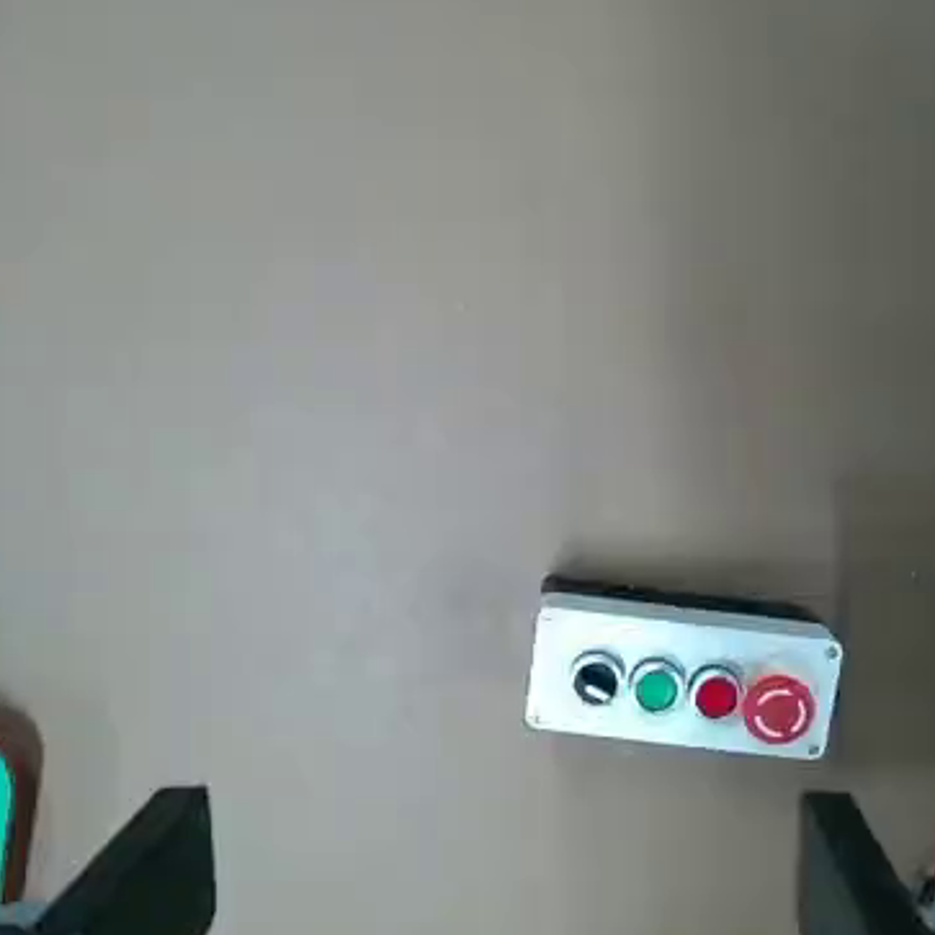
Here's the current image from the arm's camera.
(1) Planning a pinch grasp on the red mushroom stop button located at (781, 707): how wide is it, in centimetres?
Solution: about 3.9 cm
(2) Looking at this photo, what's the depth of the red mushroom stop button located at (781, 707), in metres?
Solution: about 0.539 m
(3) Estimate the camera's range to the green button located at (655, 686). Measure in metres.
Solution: about 0.547 m
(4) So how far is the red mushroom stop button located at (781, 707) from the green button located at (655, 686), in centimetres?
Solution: about 6.9 cm
